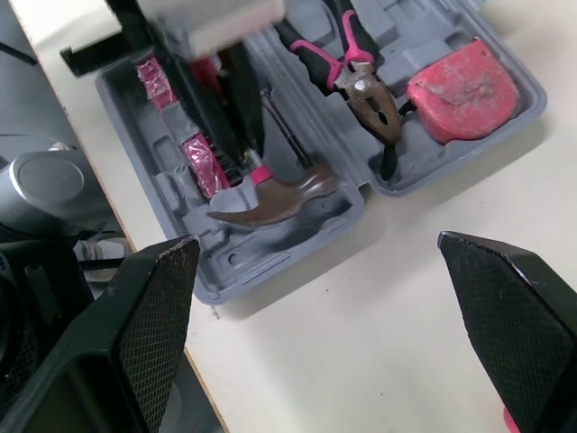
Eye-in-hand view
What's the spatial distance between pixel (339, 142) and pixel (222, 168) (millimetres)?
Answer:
80 millimetres
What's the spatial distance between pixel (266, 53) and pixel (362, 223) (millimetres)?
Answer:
138 millimetres
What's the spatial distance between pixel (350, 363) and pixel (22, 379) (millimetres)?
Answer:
223 millimetres
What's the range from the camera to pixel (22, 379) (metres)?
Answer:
0.241 metres
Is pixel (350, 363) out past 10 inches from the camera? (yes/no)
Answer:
no
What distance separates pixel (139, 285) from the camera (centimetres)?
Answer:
6.7 centimetres
